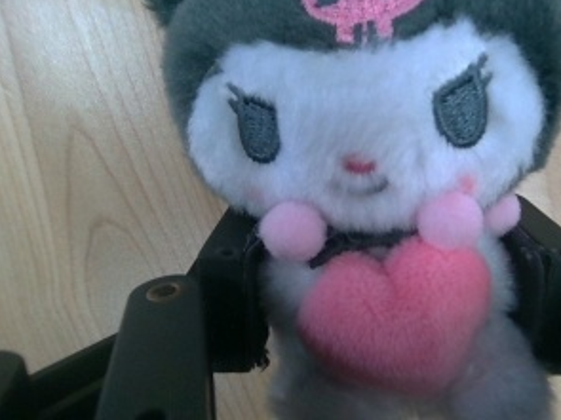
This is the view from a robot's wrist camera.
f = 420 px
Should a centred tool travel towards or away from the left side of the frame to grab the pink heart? away from
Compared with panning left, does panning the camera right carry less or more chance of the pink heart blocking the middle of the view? more
